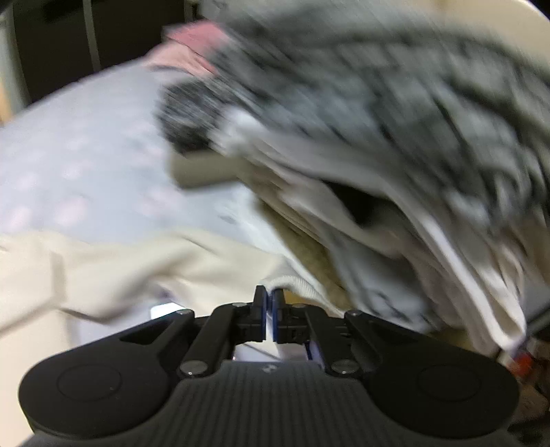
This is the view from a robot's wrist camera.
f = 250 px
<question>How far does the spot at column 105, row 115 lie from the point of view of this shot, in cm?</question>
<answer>about 59.6 centimetres</answer>
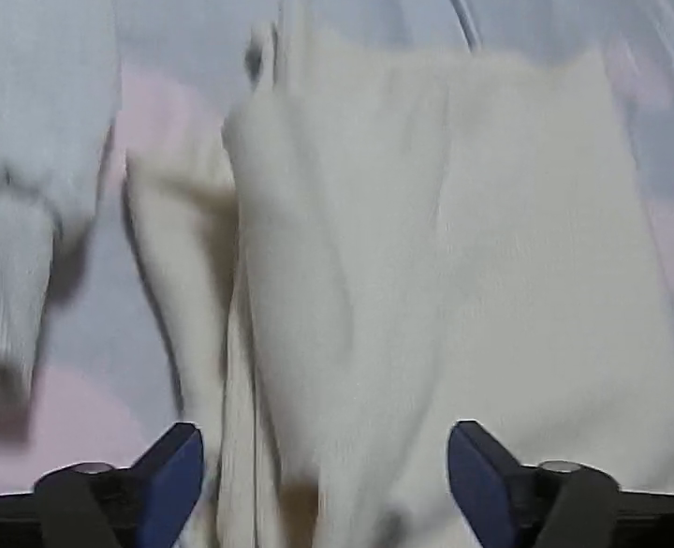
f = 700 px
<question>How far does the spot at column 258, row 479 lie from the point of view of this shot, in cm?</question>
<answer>about 22.6 centimetres</answer>
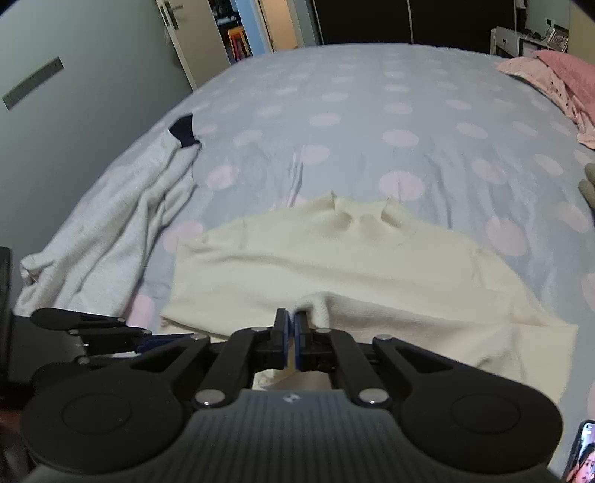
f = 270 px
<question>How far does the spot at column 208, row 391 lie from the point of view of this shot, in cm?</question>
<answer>about 5.8 centimetres</answer>
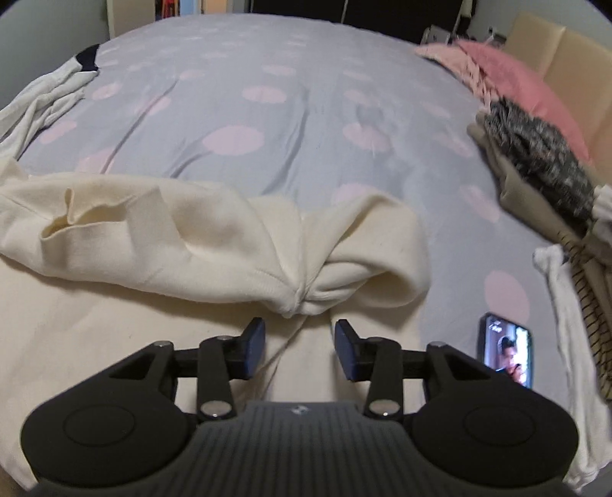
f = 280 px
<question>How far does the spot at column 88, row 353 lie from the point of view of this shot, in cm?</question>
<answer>about 15.4 centimetres</answer>
